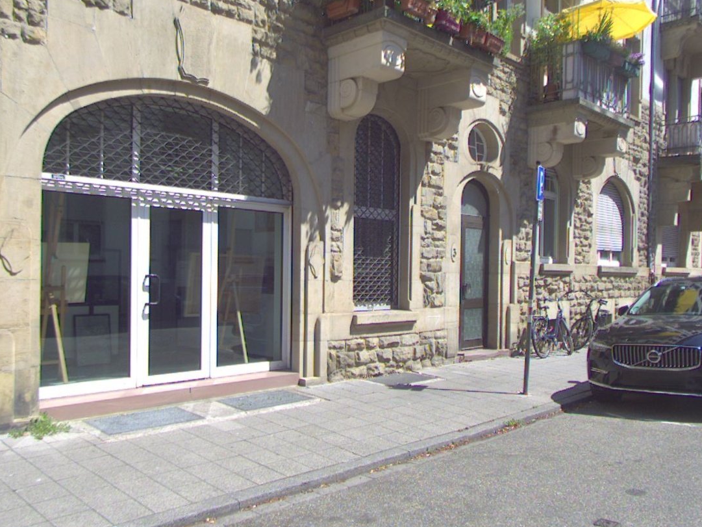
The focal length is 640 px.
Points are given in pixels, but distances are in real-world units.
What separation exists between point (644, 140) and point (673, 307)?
8.49 metres

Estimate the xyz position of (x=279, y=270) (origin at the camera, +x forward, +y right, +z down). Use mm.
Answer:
(8705, -985, 90)

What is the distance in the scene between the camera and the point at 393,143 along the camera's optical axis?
33.6ft

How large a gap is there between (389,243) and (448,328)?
5.65 feet

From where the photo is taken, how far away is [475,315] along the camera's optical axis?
11951 mm

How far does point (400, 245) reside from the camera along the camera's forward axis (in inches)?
399

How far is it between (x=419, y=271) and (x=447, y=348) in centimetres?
142

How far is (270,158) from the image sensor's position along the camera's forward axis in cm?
854

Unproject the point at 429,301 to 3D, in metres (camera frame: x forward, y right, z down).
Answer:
(10.33, 1.21, 0.58)

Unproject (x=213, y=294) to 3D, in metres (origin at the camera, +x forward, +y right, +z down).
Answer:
(7.62, -1.65, 0.36)

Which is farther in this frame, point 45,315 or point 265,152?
point 265,152

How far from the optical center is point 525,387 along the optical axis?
8.86 meters

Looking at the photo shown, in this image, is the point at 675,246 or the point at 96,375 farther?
the point at 675,246

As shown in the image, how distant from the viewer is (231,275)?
27.3 ft

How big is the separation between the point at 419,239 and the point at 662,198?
11044 millimetres

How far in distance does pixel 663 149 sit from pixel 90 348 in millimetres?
16016

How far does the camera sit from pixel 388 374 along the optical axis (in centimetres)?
923

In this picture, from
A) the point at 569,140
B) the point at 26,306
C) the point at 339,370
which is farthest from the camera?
the point at 569,140

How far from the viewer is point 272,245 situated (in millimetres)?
9148

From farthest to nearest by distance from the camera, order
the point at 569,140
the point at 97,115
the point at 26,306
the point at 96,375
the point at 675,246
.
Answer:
the point at 675,246 > the point at 569,140 > the point at 96,375 > the point at 97,115 > the point at 26,306

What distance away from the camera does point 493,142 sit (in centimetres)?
1215

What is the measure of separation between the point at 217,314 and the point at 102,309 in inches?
82.2

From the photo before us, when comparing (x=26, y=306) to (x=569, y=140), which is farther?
(x=569, y=140)
